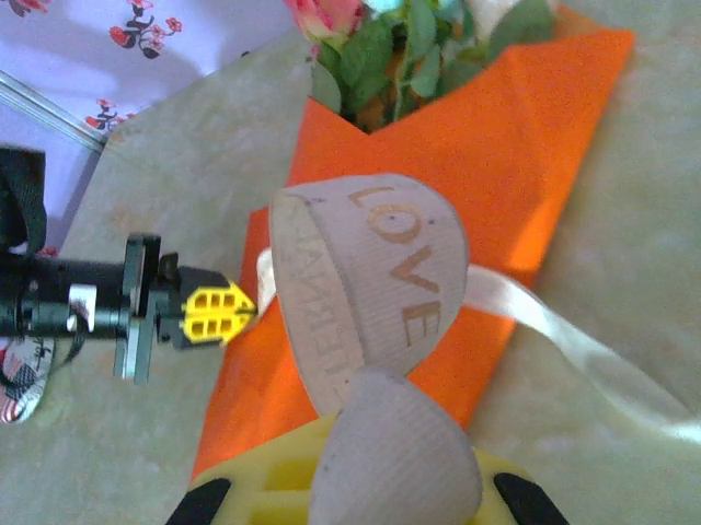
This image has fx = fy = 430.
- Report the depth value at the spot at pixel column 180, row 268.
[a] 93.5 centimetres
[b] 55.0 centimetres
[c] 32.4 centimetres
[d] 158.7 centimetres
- c
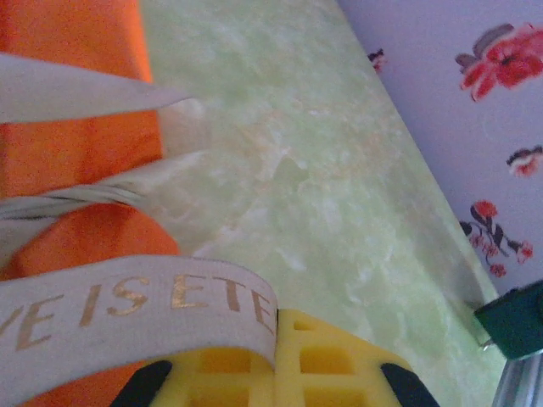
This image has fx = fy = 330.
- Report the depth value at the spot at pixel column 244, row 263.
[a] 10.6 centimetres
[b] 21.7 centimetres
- b
